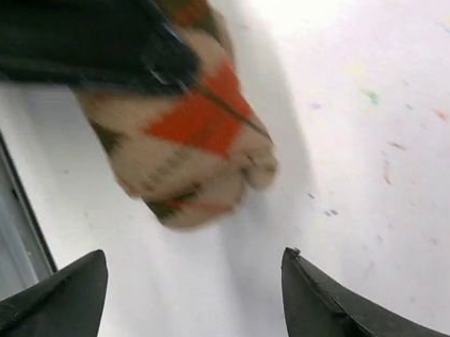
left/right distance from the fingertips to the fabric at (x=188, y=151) Left 0.001 meters
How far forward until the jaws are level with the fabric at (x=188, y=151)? 0.023 meters
